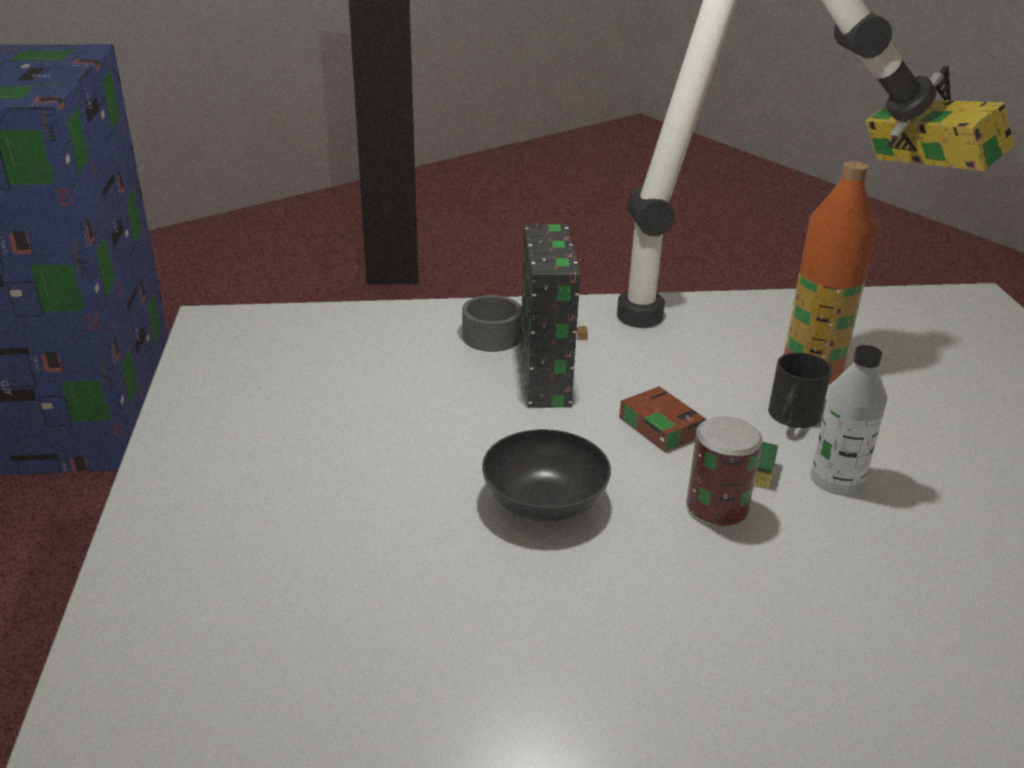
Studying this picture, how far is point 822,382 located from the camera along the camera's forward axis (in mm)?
1291

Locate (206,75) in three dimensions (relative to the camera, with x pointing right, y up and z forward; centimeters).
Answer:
(-102.4, 103.4, 332.1)

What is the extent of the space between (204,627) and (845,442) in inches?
29.28

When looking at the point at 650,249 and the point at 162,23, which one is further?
the point at 162,23

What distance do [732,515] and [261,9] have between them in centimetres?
283.5

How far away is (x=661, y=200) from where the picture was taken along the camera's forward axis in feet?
4.729

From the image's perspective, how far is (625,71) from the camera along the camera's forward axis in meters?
4.507

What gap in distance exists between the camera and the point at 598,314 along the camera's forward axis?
62.29 inches

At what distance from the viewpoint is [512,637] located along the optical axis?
1.000m

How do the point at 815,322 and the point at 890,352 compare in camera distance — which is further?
the point at 890,352

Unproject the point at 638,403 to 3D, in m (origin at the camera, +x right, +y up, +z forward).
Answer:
(0.168, -0.026, 1.314)

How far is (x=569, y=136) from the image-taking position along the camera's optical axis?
437.4 cm

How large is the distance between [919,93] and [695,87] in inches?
13.33

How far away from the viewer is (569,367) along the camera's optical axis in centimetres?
131.9

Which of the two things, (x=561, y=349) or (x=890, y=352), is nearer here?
(x=561, y=349)

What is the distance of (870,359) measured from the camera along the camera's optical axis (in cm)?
112.2

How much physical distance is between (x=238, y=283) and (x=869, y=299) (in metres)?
2.067

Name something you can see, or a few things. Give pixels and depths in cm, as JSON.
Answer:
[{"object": "bottle", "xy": [850, 425], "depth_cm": 115.3}]
